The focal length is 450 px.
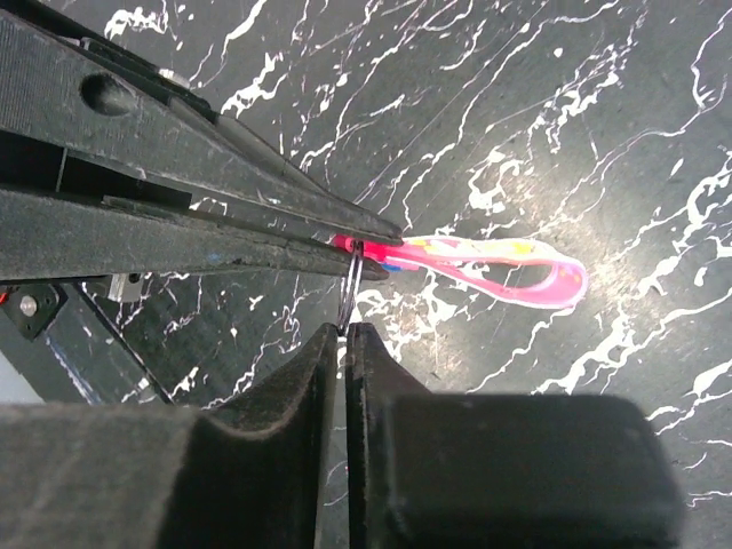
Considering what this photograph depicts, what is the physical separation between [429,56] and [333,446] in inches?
11.91

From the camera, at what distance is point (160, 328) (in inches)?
15.88

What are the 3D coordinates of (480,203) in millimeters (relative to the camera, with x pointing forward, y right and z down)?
(309, 78, -52)

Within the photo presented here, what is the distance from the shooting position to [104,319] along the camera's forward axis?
42.6cm

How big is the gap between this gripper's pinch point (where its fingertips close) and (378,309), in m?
0.191

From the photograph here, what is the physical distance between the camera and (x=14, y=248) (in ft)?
0.295

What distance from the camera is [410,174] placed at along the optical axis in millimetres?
322

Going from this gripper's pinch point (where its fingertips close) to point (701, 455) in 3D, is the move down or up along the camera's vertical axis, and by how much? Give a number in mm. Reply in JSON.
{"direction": "down", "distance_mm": 97}

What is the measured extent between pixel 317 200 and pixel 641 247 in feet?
0.822

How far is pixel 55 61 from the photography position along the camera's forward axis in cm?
8.5

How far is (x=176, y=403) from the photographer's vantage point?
0.407 metres

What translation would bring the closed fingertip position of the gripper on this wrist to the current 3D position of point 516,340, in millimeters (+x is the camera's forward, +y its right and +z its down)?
(163, 112, 26)

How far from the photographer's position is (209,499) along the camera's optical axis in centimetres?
3.4

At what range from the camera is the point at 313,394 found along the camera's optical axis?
0.282 ft

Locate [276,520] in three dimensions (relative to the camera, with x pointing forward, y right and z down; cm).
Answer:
(5.8, -1.2, 3.1)

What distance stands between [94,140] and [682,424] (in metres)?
0.348

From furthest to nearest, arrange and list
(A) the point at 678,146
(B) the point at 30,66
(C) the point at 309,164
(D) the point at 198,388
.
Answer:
(D) the point at 198,388
(C) the point at 309,164
(A) the point at 678,146
(B) the point at 30,66

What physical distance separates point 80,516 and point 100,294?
45.6 centimetres

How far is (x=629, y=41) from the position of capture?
0.896ft

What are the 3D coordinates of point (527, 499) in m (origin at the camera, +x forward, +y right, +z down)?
(0.030, 0.011, 0.015)

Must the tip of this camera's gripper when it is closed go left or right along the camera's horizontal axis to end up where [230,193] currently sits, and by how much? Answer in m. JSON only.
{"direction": "left", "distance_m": 0.024}

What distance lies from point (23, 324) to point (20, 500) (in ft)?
1.735

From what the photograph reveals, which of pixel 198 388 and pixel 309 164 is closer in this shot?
pixel 309 164

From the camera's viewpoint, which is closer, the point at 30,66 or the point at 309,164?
the point at 30,66

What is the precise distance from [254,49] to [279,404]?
0.341m

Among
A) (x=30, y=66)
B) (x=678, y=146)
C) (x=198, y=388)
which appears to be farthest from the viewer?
(x=198, y=388)
